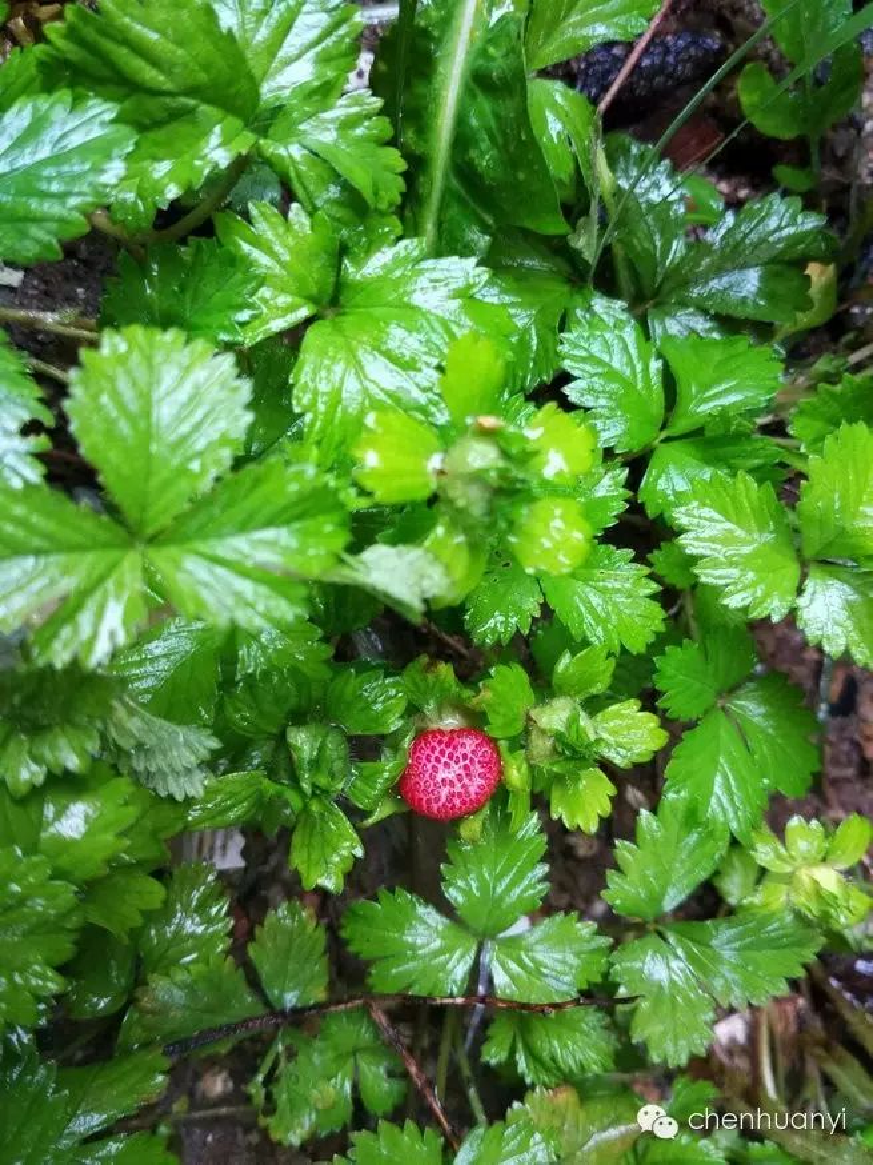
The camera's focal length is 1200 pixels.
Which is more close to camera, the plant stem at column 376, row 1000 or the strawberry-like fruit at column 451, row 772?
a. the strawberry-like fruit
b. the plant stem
a
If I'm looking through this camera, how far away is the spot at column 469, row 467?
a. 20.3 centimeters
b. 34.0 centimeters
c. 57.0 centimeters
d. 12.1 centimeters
d
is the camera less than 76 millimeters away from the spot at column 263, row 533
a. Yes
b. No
b
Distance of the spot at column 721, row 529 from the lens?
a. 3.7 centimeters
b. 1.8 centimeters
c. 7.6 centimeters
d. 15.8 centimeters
d
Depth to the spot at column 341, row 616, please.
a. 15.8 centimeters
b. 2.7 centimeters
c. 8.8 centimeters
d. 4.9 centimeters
a
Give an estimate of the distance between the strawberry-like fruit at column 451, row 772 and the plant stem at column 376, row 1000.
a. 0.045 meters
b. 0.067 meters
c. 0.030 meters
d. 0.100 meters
a
